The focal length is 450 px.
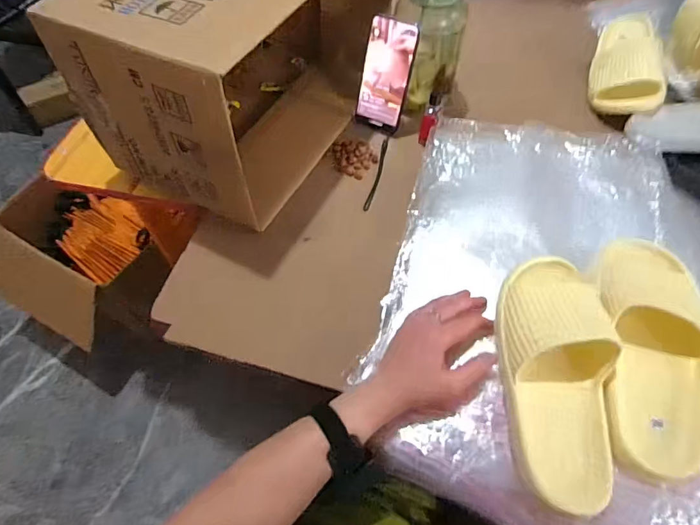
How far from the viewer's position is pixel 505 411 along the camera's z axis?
46.2 centimetres

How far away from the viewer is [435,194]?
0.606 metres

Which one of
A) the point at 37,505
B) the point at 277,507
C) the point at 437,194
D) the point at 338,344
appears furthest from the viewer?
the point at 37,505

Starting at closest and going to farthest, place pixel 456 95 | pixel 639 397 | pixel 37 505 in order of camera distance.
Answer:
pixel 639 397 → pixel 456 95 → pixel 37 505

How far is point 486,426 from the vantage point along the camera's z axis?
1.506 ft

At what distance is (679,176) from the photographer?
2.177 ft

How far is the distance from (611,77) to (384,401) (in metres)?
0.662

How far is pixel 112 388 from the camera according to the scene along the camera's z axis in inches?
46.87

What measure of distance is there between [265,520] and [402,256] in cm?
32.4

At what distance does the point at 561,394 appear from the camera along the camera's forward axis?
45.0 centimetres

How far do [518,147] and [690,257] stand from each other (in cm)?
25.0

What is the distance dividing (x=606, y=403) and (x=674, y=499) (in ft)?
0.326

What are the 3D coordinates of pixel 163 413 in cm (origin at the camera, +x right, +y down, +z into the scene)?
(-48.7, 38.9, 114.1)

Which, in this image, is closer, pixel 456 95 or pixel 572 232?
pixel 572 232

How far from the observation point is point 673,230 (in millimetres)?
601

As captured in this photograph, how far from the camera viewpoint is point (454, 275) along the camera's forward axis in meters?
0.552

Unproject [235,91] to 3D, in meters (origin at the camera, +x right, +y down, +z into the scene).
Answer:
(-0.202, -0.300, 0.764)

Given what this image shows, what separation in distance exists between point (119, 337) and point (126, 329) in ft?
0.087

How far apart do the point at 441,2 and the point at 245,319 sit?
502 millimetres

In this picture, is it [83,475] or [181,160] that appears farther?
[83,475]

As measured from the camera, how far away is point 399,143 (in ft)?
2.324

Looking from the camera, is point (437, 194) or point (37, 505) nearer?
point (437, 194)

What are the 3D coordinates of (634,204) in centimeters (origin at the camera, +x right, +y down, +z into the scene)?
(35.8, -7.5, 58.2)
